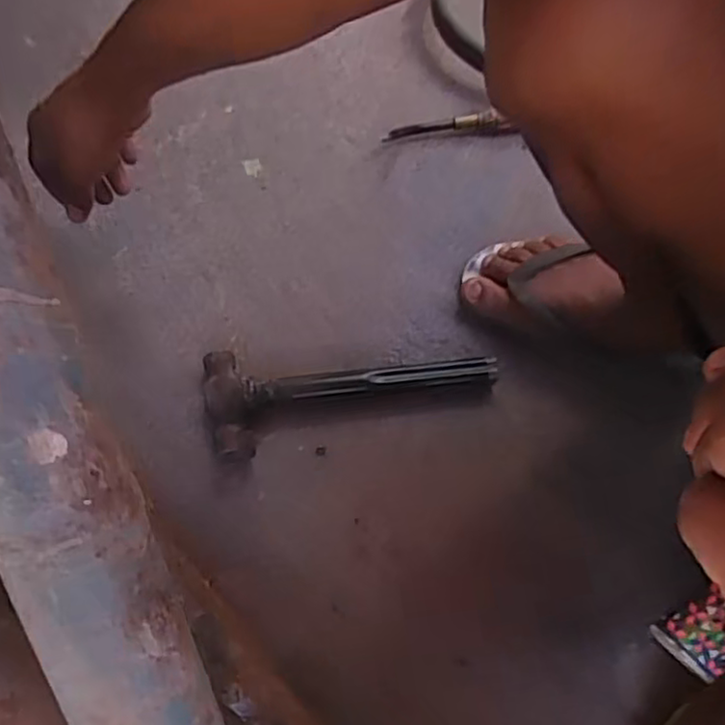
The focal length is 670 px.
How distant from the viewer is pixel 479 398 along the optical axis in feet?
2.159

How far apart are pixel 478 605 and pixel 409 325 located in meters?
0.280

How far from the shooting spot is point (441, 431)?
64.7 cm

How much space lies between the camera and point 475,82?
0.807 meters

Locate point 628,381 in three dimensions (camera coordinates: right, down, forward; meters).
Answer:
(0.240, 0.023, 0.636)

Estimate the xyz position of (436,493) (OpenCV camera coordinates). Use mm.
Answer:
(68, 127, 623)

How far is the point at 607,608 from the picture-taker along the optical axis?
57.6 centimetres

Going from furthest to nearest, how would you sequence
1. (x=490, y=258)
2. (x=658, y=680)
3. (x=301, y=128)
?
(x=301, y=128) > (x=490, y=258) > (x=658, y=680)

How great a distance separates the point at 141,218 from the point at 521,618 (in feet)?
1.792

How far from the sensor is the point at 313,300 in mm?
696

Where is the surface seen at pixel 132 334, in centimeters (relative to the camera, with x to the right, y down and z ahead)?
(-23.1, -2.4, 66.1)

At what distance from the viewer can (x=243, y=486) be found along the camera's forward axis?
606 mm

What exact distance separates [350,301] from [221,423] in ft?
0.615

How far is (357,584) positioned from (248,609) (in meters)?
0.102

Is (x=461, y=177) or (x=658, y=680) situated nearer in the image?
(x=658, y=680)

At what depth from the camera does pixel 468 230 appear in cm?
73.2

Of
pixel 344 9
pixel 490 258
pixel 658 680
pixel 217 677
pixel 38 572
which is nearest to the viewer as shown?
pixel 38 572

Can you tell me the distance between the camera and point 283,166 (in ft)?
2.455

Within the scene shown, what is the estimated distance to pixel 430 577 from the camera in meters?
0.597

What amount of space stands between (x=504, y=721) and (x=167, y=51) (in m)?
0.563

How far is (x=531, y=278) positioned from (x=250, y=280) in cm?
27.4

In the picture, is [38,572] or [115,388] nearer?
[38,572]

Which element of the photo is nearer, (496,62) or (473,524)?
(496,62)
